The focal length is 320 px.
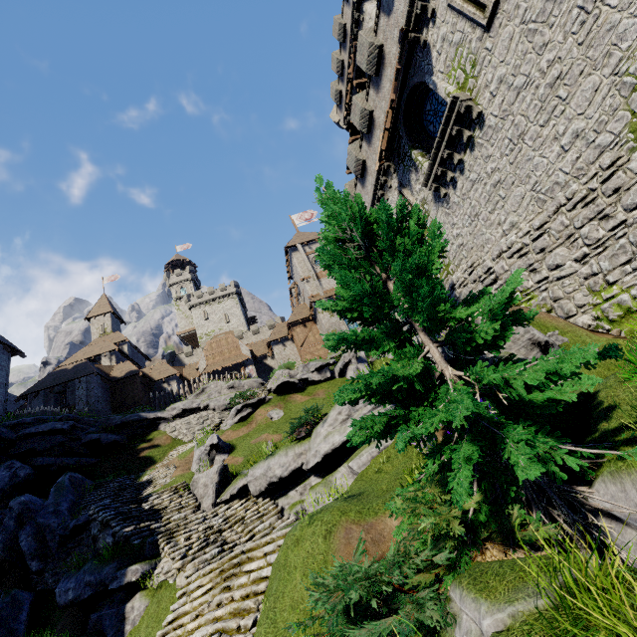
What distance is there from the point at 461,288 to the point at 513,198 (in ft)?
15.8

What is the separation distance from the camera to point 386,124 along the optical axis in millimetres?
15969

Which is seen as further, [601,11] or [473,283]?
[473,283]

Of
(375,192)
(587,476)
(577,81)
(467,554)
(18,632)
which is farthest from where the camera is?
(375,192)

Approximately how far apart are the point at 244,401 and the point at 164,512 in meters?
9.82

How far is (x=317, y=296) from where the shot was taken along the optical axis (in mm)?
37531

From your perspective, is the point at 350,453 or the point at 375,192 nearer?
the point at 350,453

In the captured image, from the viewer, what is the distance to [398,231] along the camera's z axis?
249 inches

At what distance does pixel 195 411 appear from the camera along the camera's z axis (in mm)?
28484

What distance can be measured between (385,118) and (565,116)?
8617mm

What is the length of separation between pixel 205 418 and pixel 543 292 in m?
26.1

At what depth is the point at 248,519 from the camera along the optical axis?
11992mm

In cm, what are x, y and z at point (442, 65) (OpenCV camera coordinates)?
(512, -1046, 1315)

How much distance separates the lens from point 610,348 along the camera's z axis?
3971 millimetres

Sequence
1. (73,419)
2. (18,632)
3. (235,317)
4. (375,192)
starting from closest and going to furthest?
(18,632), (375,192), (73,419), (235,317)

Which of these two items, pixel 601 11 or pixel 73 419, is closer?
pixel 601 11

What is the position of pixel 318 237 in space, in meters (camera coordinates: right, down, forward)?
(-0.06, -10.59, 41.59)

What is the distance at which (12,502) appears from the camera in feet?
51.6

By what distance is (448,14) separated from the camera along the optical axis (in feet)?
39.8

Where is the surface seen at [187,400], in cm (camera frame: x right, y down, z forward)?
(-1181, 741, 2875)

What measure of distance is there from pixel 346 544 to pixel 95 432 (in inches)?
1005

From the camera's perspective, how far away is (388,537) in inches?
227

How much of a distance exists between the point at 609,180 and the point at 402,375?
891 cm
